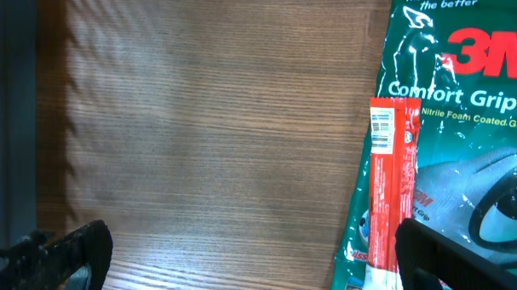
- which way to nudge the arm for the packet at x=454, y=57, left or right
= right
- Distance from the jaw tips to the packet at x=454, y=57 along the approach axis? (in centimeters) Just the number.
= 11.5
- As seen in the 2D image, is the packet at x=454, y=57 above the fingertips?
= yes
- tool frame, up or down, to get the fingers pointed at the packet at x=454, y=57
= up
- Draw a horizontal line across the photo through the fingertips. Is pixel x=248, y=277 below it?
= yes
